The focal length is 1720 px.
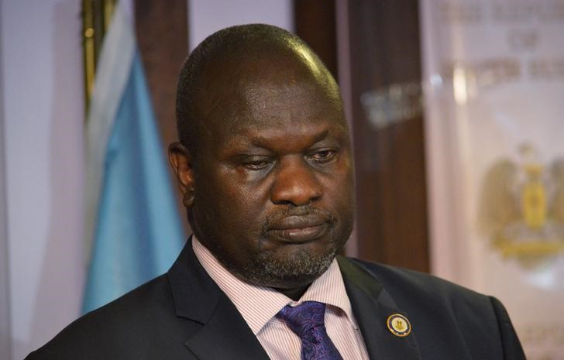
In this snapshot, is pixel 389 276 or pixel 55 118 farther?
pixel 55 118

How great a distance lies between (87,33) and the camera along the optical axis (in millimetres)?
6465

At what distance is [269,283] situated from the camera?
11.2 ft

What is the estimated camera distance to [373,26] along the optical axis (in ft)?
24.7

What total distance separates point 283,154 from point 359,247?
432cm

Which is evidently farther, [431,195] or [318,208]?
[431,195]

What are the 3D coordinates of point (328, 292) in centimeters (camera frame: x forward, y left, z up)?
(356, -10, -23)

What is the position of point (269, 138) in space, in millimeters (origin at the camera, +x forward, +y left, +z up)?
(3266, 23, 78)

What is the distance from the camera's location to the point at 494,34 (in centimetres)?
780

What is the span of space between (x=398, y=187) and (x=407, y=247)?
276 millimetres

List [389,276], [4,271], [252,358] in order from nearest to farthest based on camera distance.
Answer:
[252,358]
[389,276]
[4,271]

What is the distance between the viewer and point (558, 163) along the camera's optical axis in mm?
7957

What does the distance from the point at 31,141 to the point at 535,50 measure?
2526 mm

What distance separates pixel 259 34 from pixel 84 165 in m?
3.13

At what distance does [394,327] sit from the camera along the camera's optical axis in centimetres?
360

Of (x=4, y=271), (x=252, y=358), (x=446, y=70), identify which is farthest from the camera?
(x=446, y=70)

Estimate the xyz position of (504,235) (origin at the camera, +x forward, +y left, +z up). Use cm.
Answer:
(787, -102, -26)

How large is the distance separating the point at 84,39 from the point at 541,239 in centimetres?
257

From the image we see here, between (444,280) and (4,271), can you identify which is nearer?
(444,280)

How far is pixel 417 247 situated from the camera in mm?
7723

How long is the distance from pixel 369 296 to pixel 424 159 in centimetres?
404

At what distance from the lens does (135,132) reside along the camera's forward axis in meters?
6.40

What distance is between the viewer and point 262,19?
7480mm
